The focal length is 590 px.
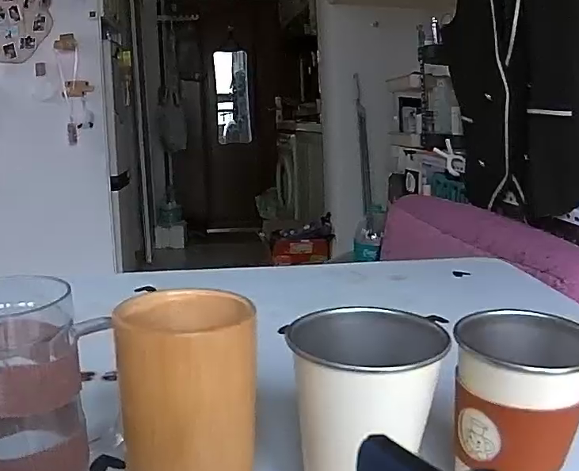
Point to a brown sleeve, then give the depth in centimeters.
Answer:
[535, 437], 25.9 centimeters

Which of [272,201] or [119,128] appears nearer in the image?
[119,128]

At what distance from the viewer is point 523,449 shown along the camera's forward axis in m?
0.262

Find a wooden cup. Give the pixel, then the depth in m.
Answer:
(187, 414), 0.255 m

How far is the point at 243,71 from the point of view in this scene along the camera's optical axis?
4.635m

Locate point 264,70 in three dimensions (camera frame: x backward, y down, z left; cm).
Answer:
(-466.1, -133.5, 17.1)

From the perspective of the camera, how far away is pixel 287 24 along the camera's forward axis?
14.077ft

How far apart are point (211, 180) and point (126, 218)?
1.832 metres

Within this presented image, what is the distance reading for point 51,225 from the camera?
260.4 cm

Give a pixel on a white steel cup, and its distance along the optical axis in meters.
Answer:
[365, 414], 0.262 meters

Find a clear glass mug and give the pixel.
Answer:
(20, 402)

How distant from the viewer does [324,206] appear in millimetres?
3316

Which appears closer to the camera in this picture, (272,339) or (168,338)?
(168,338)

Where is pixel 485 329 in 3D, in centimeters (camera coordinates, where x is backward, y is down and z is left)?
(-31.7, 5.0, -11.2)

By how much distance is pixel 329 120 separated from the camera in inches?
108.29

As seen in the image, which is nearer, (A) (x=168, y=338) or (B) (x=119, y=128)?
(A) (x=168, y=338)

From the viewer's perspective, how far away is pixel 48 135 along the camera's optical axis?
2524 mm

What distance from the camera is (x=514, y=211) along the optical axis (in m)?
1.079

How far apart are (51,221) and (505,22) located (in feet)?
7.273

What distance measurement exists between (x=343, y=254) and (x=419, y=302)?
6.962ft

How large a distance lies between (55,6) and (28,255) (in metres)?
1.197
